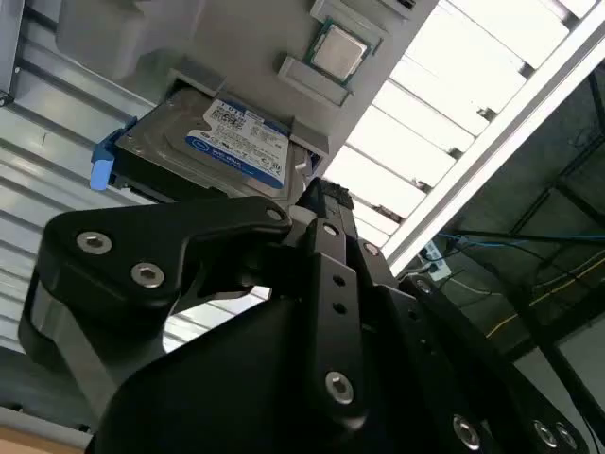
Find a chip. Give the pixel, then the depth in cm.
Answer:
[338, 52], 26.9 cm

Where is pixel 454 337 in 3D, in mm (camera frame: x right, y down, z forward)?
(42, 31, 102)

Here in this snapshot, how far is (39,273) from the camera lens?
72mm

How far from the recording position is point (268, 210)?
0.114 meters

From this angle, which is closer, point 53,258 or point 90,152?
point 53,258

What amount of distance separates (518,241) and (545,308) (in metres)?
0.384

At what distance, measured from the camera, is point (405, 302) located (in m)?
0.097

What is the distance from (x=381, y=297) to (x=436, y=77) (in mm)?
253

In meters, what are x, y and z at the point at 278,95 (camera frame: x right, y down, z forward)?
(-0.018, -0.102, 0.294)

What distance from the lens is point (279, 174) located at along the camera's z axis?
0.227m

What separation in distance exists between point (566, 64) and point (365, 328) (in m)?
0.307

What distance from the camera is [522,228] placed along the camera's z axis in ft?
4.346

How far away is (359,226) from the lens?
37.1cm

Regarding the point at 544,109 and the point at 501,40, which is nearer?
the point at 501,40

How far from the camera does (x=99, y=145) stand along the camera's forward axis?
16.8 cm

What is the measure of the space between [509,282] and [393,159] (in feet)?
4.448

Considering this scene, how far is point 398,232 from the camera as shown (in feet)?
1.224

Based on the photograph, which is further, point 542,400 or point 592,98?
point 592,98
